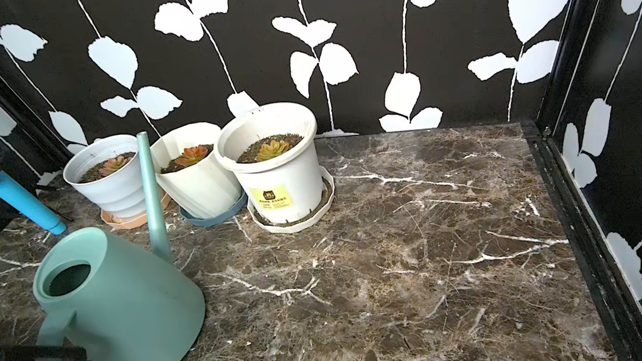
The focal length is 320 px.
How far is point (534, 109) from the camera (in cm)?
69.6
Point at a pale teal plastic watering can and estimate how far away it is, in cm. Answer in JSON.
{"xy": [115, 297], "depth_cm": 35.6}
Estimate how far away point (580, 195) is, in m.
0.592
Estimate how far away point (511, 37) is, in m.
0.600
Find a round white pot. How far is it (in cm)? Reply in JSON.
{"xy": [282, 182], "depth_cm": 50.6}
